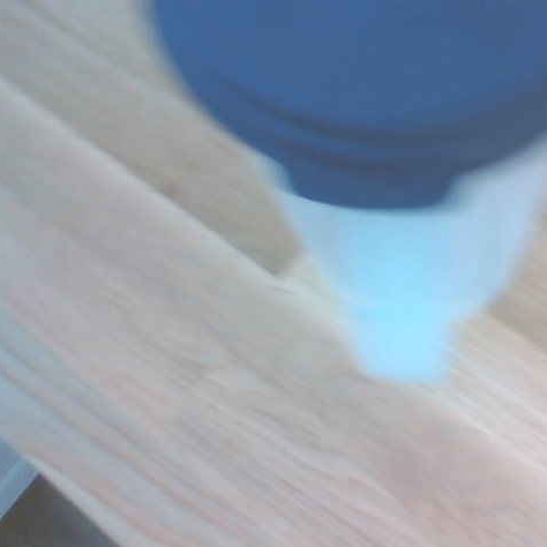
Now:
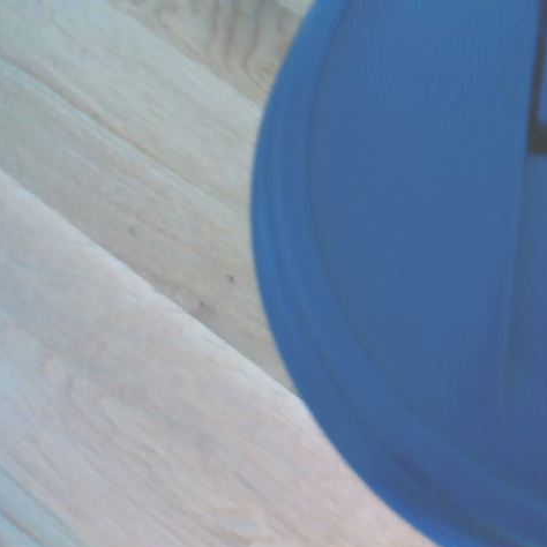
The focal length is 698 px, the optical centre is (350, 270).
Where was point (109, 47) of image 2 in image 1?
out of view
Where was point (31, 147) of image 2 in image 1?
[30, 60]
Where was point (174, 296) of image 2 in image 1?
[148, 178]
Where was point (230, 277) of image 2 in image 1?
[191, 163]
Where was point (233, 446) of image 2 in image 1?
[195, 294]
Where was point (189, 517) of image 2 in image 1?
[159, 350]
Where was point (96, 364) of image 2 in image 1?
[83, 232]
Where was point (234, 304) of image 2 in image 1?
[197, 184]
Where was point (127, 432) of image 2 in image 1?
[109, 285]
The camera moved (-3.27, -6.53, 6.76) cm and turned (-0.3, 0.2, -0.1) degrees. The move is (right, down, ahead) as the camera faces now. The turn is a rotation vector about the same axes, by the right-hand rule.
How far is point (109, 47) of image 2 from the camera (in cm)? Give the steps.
Same point in image 1: out of view, so can't triangulate
Estimated depth ≈ 35.9 cm
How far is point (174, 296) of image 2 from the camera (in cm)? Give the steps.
Same point in image 1: (148, 178)
Lens distortion: small
Corrected for the turn = (148, 178) rotated by (0.3, -0.2, 0.1) degrees = (145, 174)
Parallax in y = 174 - 296 = -122 px
Pixels from centre = 174 - 270 = -96 px
Depth = (focal length * move down - pixels from centre * move ahead) / parallax = (698 * (-6.53) - (-96) * 6.76) / (-122) = (-4557.94 - (-648.96)) / (-122) = -3908.98 / (-122) = 32.0 cm
